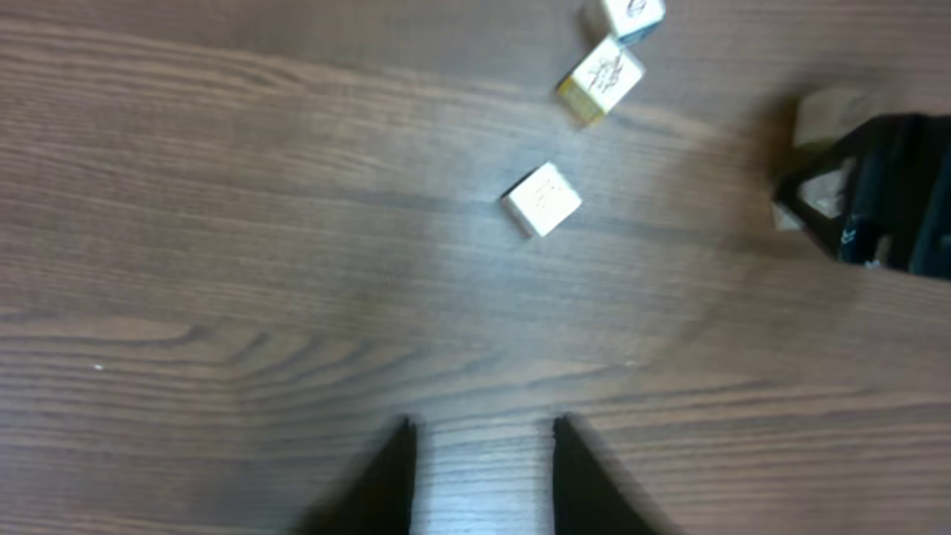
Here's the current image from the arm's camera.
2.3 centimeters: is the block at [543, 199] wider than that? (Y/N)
Y
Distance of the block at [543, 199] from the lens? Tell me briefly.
From the lens, the block at [543, 199] is about 26.6 centimeters away.
